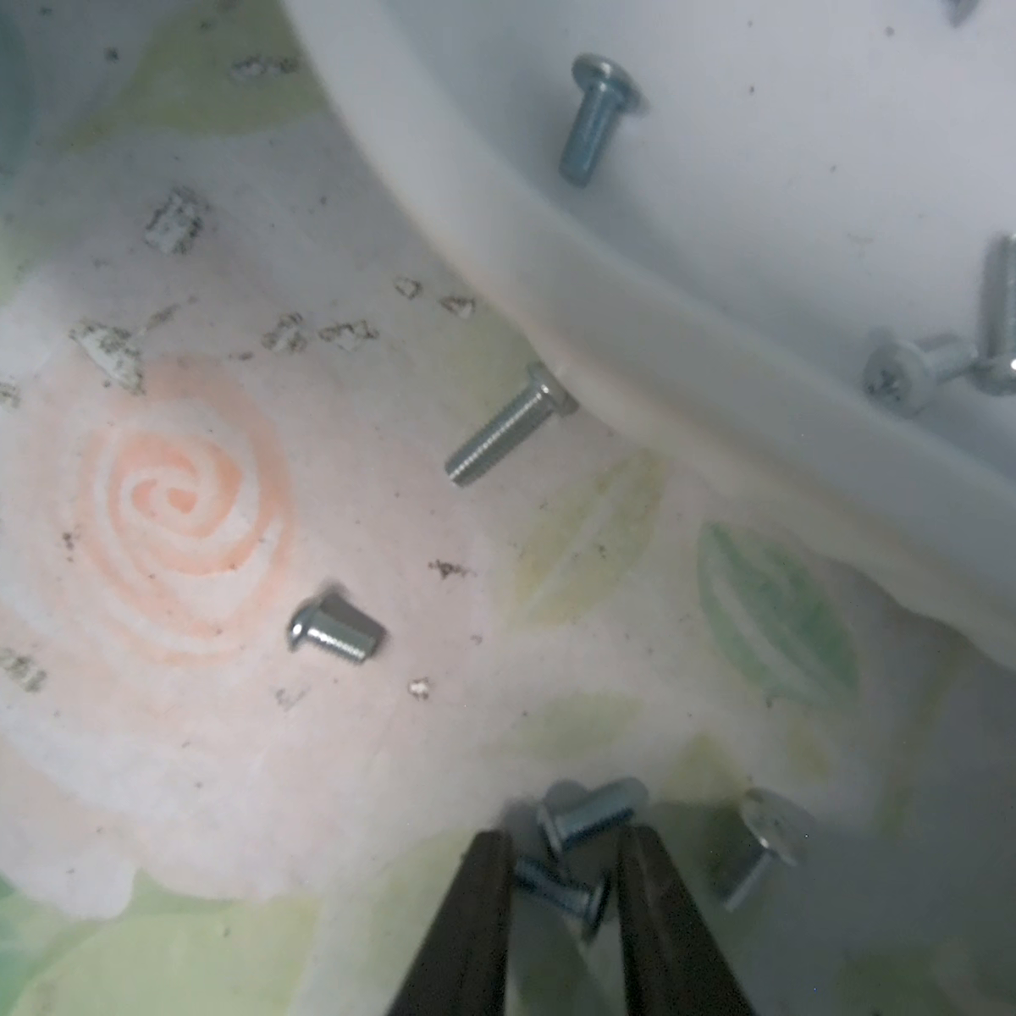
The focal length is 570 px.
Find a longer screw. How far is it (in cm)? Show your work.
Position in the image: (510, 426)
Edges: (444, 463), (560, 383)
Size in pixels = √((560 − 444)² + (463 − 383)²) = 141 px
True size ≈ 2.4 cm
Distance from the camera = focal length × true size ÷ size in pixels = 570 × 2.4 ÷ 141 = 9.7 cm
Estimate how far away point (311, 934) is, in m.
0.099
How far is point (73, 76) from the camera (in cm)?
10.5
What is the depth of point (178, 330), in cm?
10.3
